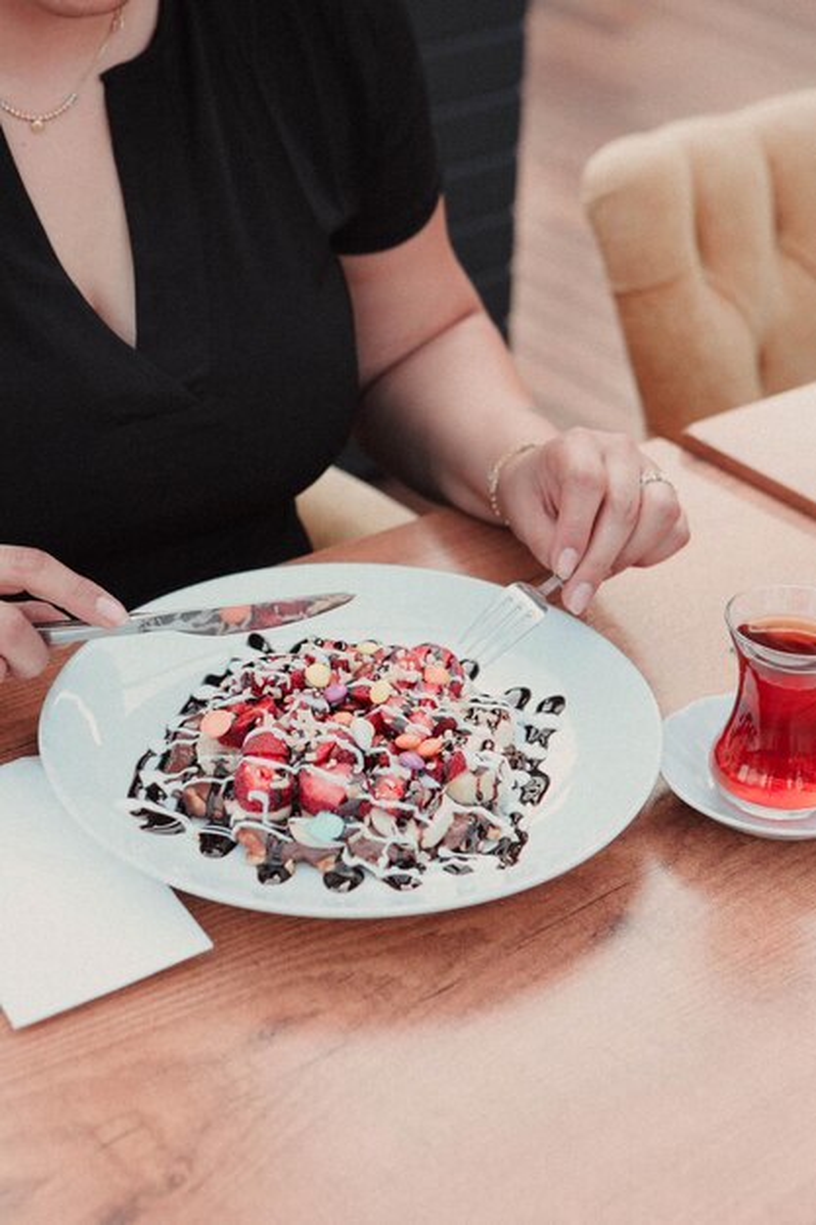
At its longest, the white round plate located at [386, 611] measures roughly 0.3 metres.
The distance from the camera to the silver fork located at [507, 621] is 1.3 metres.
The picture puts the gold bracelet located at [498, 476] at a depth of 1.4 metres.
